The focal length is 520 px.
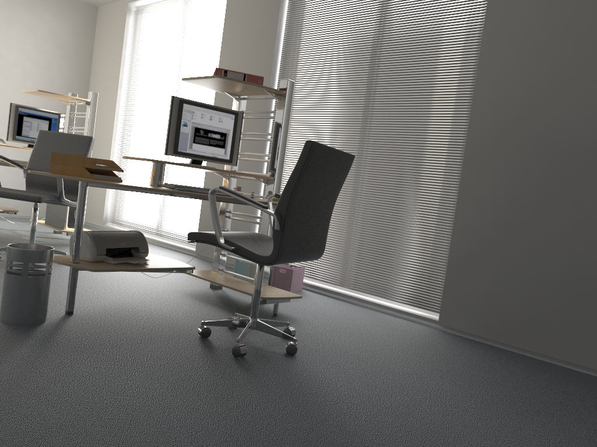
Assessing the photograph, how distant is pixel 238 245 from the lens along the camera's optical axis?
247cm

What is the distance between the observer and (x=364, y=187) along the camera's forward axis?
4.17 m

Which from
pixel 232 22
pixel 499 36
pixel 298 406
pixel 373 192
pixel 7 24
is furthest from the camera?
pixel 7 24

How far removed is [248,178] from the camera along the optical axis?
3.76 m

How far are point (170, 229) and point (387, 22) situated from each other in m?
3.27

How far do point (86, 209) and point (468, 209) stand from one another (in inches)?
213

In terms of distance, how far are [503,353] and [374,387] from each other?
4.25 ft

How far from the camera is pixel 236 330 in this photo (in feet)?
9.47

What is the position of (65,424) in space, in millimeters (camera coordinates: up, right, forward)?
(-620, -719, 1597)

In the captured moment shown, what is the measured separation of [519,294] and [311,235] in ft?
5.06

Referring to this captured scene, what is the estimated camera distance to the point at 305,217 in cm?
250

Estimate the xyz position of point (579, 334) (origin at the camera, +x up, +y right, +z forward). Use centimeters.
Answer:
(-65, 165, 303)

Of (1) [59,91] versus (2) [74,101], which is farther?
(1) [59,91]

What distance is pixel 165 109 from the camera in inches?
247

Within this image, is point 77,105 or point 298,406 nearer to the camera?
point 298,406

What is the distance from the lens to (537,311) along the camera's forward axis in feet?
10.5

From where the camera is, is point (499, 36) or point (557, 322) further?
point (499, 36)

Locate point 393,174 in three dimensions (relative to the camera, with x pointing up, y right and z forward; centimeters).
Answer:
(38, 73, 399)

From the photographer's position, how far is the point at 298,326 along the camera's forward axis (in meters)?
3.16

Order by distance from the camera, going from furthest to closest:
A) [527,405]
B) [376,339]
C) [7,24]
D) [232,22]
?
1. [7,24]
2. [232,22]
3. [376,339]
4. [527,405]

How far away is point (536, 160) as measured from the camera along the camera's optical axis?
3.24 meters

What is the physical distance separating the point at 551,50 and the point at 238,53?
2976 millimetres

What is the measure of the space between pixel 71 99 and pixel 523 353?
4.81 m
